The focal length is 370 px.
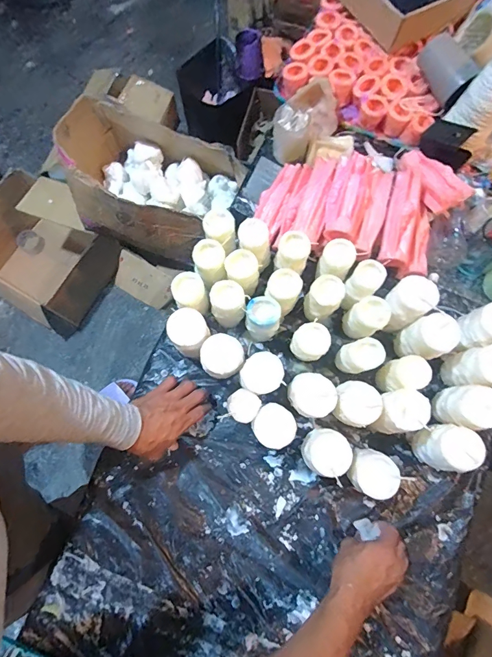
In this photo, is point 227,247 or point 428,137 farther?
point 428,137

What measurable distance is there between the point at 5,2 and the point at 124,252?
1688mm

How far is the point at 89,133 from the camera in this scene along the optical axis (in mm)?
850

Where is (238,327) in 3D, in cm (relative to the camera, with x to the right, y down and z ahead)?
(-1.2, -0.1, 66.2)

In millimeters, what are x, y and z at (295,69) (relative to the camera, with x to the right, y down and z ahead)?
(102, -528, 769)

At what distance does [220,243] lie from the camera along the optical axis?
59.8 centimetres

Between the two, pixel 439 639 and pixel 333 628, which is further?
pixel 439 639

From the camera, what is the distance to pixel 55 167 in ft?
3.835

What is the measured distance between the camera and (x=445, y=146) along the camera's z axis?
680 millimetres

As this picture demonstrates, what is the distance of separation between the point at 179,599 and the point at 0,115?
192.6 centimetres

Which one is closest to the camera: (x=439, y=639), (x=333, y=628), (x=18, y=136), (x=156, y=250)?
(x=333, y=628)

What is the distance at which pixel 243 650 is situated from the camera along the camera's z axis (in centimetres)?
54.7

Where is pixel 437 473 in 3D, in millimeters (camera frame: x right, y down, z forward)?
(311, 235, 598)

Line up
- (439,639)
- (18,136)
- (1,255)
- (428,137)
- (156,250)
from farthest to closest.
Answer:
(18,136) → (1,255) → (156,250) → (428,137) → (439,639)

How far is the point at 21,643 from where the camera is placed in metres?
0.542

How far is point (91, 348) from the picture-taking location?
1.338 m

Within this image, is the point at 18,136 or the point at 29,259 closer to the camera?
the point at 29,259

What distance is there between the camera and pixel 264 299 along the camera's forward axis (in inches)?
22.71

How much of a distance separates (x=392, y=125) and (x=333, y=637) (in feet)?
2.759

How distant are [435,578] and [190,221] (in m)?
0.764

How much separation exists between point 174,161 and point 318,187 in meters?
0.454

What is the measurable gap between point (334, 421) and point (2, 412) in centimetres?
47.7

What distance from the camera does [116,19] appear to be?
1746mm
